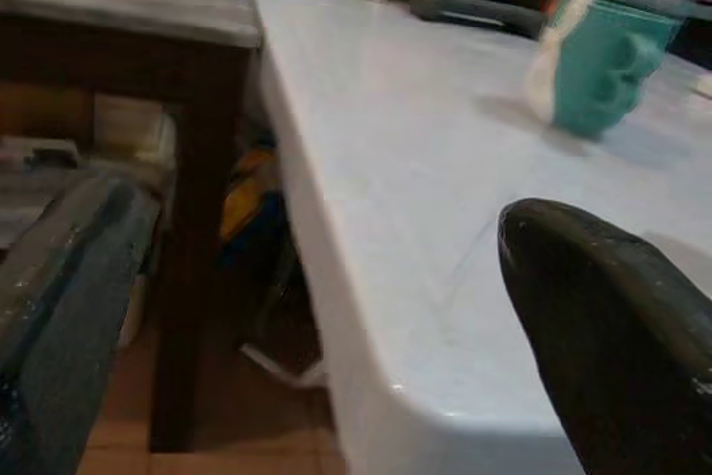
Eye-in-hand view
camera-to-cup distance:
38.0 cm
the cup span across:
8.1 cm
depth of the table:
32.5 cm
